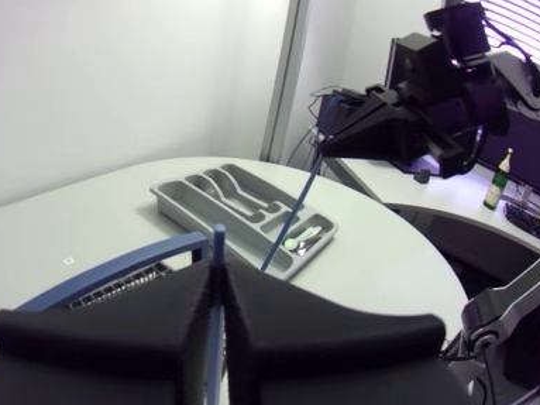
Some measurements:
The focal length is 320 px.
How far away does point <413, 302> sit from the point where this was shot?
The camera sees point <413, 302> at a depth of 60.8 centimeters.
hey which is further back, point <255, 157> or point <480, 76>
Given point <255, 157> and point <480, 76>, the farther one from the lens is point <255, 157>.
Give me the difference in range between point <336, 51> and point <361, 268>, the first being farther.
With point <361, 268> set to zero depth, point <336, 51> sits at 121.1 centimeters.
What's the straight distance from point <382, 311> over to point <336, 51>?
The distance from point <382, 311> to point <336, 51> is 178.1 centimeters.
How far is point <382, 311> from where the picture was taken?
Point <382, 311> sits 57.2 centimeters from the camera.
